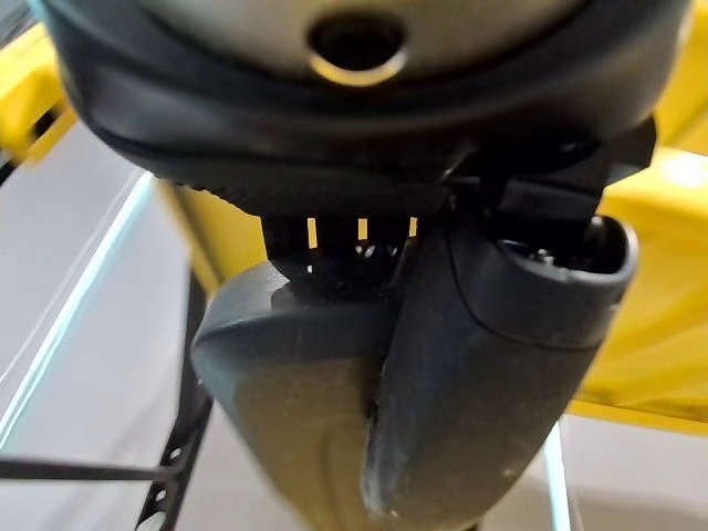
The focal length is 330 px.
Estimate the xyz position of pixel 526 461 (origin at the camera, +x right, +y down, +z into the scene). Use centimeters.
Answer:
(3.6, 4.2, 7.8)

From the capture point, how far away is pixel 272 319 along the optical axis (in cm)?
8.0

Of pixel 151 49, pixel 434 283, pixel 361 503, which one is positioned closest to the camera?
pixel 151 49

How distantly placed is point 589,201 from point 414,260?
0.035 meters

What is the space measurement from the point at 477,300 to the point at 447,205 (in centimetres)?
1.9

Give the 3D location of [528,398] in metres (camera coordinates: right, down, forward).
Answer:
(0.031, 0.024, 0.067)

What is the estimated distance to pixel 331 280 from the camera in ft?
0.280

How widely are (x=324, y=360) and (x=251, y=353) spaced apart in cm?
1.8

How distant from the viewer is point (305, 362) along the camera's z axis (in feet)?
0.270

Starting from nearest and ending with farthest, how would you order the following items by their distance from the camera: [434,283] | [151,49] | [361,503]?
[151,49], [434,283], [361,503]

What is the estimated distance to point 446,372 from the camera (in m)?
0.067

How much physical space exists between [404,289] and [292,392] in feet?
0.131

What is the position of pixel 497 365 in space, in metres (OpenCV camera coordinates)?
(0.024, 0.016, 0.064)

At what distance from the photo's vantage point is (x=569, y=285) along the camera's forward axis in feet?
0.180

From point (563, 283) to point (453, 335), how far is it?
0.068 feet

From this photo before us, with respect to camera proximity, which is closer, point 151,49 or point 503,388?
point 151,49

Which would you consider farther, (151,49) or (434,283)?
(434,283)

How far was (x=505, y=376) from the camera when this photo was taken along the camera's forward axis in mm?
65

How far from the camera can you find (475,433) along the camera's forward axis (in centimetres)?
7.3

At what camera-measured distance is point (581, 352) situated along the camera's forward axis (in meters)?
0.062

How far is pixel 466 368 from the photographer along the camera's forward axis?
65 mm

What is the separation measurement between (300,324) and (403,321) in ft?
0.081
